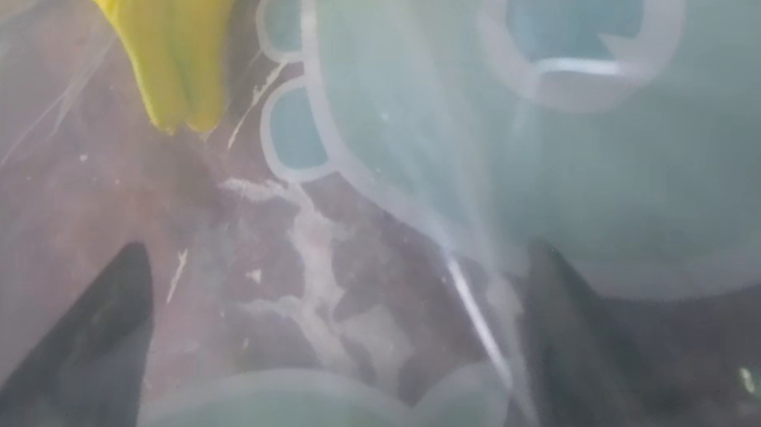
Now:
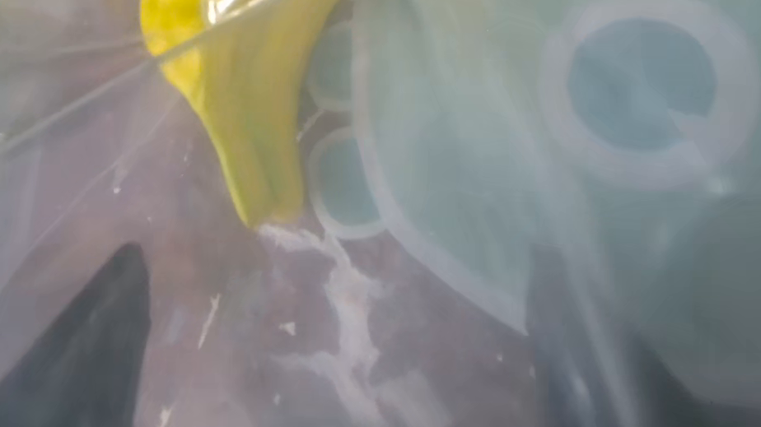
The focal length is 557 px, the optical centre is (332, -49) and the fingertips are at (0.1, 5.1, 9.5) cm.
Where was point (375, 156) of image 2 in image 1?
[323, 102]
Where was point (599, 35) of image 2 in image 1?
out of view
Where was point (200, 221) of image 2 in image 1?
[167, 180]
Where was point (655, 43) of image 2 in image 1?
out of view
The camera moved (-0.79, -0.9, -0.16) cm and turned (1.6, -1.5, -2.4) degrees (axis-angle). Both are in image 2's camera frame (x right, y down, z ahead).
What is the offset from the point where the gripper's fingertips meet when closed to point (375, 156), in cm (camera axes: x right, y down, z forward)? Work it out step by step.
In image 1: (323, 102)
Lens distortion: small, but non-square pixels can throw off triangulation
Estimated depth ≈ 14.6 cm
Right of the camera ≈ 1.1 cm
Down from the camera ≈ 5.0 cm
From the fingertips = (right, down, depth) - fingertips = (1.1, 5.0, 14.6) - (0.1, 5.1, 9.5) = (1.0, -0.1, 5.1) cm
Between the fingers? no
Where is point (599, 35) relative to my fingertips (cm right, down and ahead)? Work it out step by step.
In image 1: out of view, so can't triangulate
Estimated depth ≈ 12.7 cm
Right of the camera = (x - centre x) * depth / focal length = (599 - 332) * 12.7 / 557 = 6.1 cm
Down from the camera = (y - centre y) * depth / focal length = (35 - (-49)) * 12.7 / 557 = 1.9 cm
From the fingertips = (right, down, depth) - fingertips = (6.1, 1.9, 12.7) - (0.1, 5.1, 9.5) = (6.0, -3.2, 3.2) cm
Between the fingers? no
